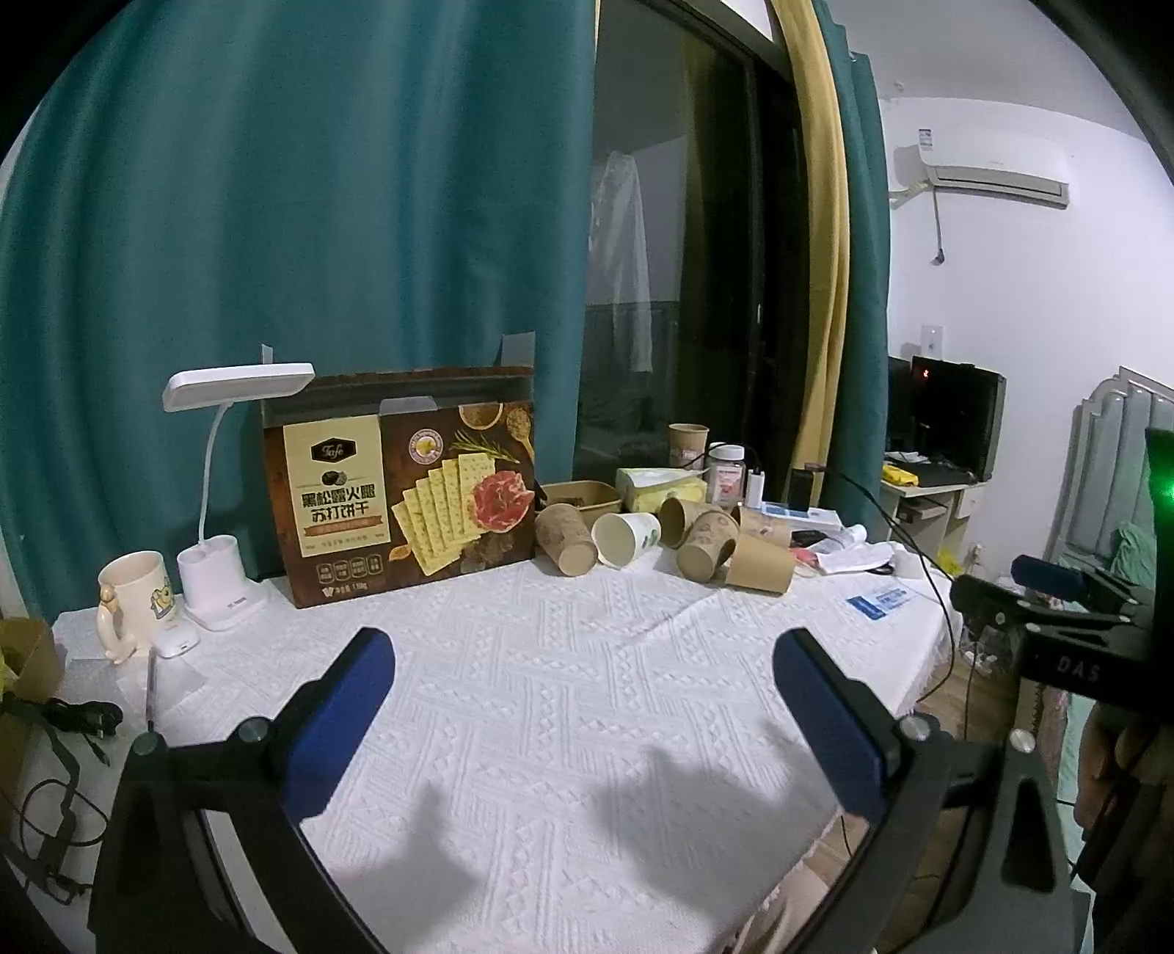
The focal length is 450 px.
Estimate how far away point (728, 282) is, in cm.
124.9
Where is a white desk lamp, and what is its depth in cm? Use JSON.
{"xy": [218, 591], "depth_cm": 41.0}
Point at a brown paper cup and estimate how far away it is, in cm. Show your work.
Pixel: (560, 528)
Endpoints: (548, 506), (582, 573)
Apparent size = sqrt((582 - 548)^2 + (573 - 506)^2) = 75 px
Real size ≈ 10.6 cm
Depth = focal length * real size / apparent size = 450 * 10.6 / 75 = 63.6 cm
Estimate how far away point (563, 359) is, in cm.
66.6
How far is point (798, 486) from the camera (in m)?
0.744
